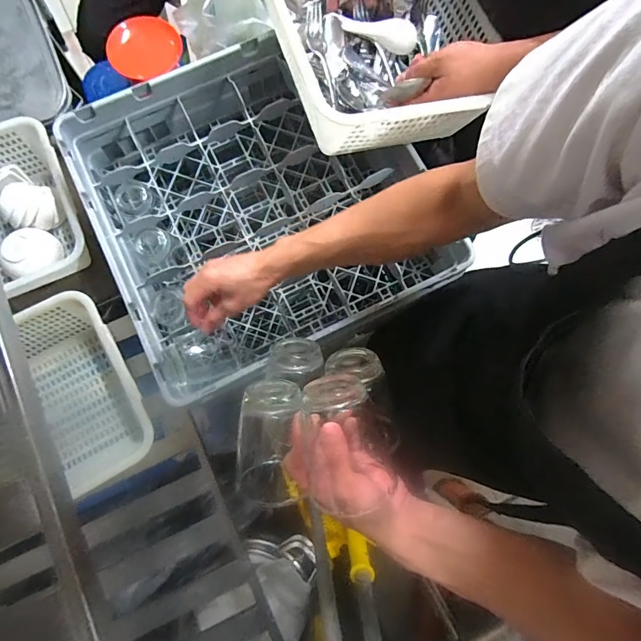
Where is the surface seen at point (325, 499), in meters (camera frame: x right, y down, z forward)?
(0.003, 0.161, 0.353)

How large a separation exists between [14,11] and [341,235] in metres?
0.934

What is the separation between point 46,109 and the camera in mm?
747

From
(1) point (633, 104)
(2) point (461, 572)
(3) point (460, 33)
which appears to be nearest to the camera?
(1) point (633, 104)

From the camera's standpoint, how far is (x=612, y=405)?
254mm

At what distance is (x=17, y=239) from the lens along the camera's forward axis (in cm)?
67.0

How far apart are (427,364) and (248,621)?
1.941 ft

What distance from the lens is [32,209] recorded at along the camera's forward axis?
70.4cm

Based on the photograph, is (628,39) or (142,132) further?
(142,132)

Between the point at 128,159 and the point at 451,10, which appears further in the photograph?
the point at 128,159

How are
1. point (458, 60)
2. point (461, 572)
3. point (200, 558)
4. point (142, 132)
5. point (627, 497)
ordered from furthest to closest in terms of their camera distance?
point (200, 558)
point (142, 132)
point (458, 60)
point (461, 572)
point (627, 497)

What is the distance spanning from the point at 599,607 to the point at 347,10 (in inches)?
30.35

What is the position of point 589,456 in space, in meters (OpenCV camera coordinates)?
(0.187, 0.095, 0.286)

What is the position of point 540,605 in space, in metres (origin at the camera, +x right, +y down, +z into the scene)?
(0.186, 0.242, 0.348)

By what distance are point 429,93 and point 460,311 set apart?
284mm

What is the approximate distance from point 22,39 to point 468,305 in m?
1.038

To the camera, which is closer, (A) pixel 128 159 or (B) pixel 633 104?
(B) pixel 633 104

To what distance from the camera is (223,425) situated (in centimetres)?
89.3

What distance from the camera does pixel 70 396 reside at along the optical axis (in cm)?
69.1

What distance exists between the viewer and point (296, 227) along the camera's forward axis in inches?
27.02

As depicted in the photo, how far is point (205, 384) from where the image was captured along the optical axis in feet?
1.768

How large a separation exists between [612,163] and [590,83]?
4.6 cm

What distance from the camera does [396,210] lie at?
41.4 centimetres
